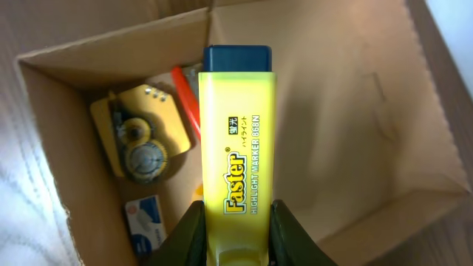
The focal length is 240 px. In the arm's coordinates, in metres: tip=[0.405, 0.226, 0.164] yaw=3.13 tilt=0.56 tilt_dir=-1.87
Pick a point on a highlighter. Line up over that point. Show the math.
Highlighter: pixel (237, 77)
Spot straight below the gripper: (233, 219)
Offset right in the picture ≈ -0.004 m
Offset up in the picture ≈ 0.049 m
Picture right, in the arm's axes = (cos(yaw), sin(yaw)) = (cos(3.13), sin(3.13)) = (-1.000, 0.012)
Picture up, in the arm's axes = (-sin(yaw), cos(yaw)) = (-0.012, -1.000)
Move = offset right · picture right + offset up · picture up = -0.004 · (-1.000, 0.012) + 0.049 · (-0.012, -1.000) = (0.003, -0.049) m
Goal = tip + move = (0.405, 0.226) + (0.003, -0.049) = (0.408, 0.177) m
Distance to move = √(0.003² + (-0.049)²) = 0.049 m
Already lined up (within 0.02 m)? 0.049 ≥ 0.02, so no
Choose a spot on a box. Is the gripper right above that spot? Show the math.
Box: pixel (375, 131)
Spot straight below the gripper: (233, 219)
Offset right in the picture ≈ 0.134 m
Offset up in the picture ≈ 0.047 m
Picture right, in the arm's axes = (cos(yaw), sin(yaw)) = (cos(3.13), sin(3.13)) = (-1.000, 0.012)
Picture up, in the arm's axes = (-sin(yaw), cos(yaw)) = (-0.012, -1.000)
Move = offset right · picture right + offset up · picture up = 0.134 · (-1.000, 0.012) + 0.047 · (-0.012, -1.000) = (-0.135, -0.045) m
Goal = tip + move = (0.405, 0.226) + (-0.135, -0.045) = (0.270, 0.181) m
Distance to move = √((-0.135)² + (-0.045)²) = 0.142 m
Lined up (within 0.02 m)? 0.142 ≥ 0.02, so no
